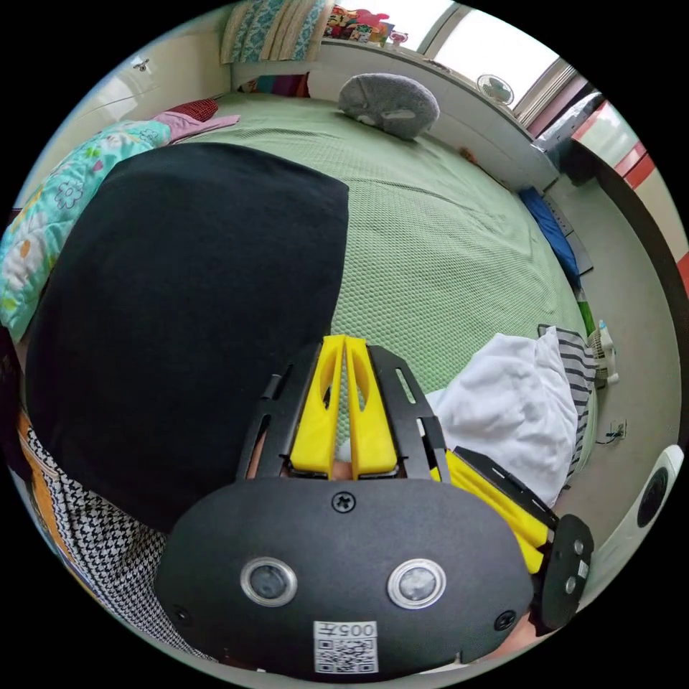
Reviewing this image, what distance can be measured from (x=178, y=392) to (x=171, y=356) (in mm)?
24

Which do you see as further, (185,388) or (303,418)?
(185,388)

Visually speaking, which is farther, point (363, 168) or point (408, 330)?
point (363, 168)

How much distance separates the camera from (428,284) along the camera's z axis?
30.8 cm

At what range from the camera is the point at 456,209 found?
1.431 feet

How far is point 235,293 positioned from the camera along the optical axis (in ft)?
0.434

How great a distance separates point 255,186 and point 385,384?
0.211 m

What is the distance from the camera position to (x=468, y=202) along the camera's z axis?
497 millimetres

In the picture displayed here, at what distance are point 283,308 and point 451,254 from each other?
1.169 feet

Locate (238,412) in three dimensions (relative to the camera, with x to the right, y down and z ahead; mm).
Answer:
(-75, 44, 123)

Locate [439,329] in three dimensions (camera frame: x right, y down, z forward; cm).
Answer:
(14.2, -3.0, 29.1)

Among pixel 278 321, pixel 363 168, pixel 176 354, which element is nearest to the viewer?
pixel 176 354

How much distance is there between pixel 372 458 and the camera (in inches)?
2.52

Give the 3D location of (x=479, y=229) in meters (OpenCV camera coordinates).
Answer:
(0.370, -0.335, 0.436)

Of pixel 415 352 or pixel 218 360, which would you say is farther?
pixel 415 352

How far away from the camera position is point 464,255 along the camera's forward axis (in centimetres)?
35.7

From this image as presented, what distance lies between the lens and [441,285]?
31.8cm

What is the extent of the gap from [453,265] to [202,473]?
0.455 metres

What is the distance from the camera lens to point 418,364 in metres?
0.265

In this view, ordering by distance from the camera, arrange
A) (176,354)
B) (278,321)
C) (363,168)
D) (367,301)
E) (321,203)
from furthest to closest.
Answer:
(363,168)
(367,301)
(321,203)
(278,321)
(176,354)

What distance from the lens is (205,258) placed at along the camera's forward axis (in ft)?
0.394

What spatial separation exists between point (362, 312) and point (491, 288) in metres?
0.327

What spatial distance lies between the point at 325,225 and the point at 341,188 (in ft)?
0.252
